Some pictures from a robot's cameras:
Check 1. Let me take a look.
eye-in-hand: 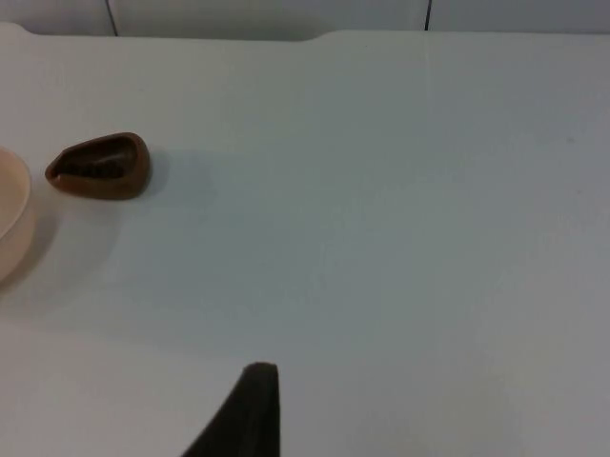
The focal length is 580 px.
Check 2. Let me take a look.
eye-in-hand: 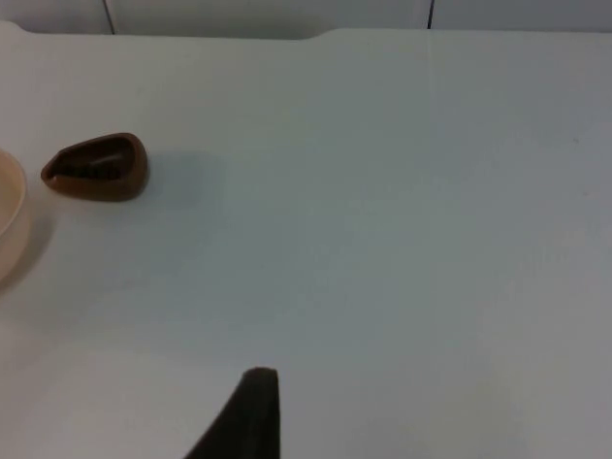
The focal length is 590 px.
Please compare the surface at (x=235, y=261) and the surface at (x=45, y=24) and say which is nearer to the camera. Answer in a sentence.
Of the two, the surface at (x=235, y=261) and the surface at (x=45, y=24), the one nearest the camera is the surface at (x=235, y=261).
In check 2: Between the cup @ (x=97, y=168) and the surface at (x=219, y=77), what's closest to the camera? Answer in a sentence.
Out of the cup @ (x=97, y=168) and the surface at (x=219, y=77), closest to the camera is the cup @ (x=97, y=168).
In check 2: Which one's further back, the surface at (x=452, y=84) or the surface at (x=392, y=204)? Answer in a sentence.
Between the surface at (x=452, y=84) and the surface at (x=392, y=204), the object deeper in the scene is the surface at (x=452, y=84).
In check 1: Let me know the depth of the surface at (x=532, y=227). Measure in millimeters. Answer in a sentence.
Relative to the camera, the surface at (x=532, y=227) sits at a depth of 514 millimeters.
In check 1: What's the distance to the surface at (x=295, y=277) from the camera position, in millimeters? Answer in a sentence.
From the lens, the surface at (x=295, y=277) is about 484 millimeters away.
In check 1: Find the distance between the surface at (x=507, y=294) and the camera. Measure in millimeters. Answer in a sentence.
The z-distance from the camera to the surface at (x=507, y=294) is 467 millimeters.
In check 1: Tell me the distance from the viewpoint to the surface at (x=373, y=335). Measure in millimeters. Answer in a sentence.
The distance between the lens and the surface at (x=373, y=335) is 445 millimeters.
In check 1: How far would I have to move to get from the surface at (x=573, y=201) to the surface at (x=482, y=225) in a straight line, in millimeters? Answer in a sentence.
As the crow flies, the surface at (x=573, y=201) to the surface at (x=482, y=225) is 91 millimeters.
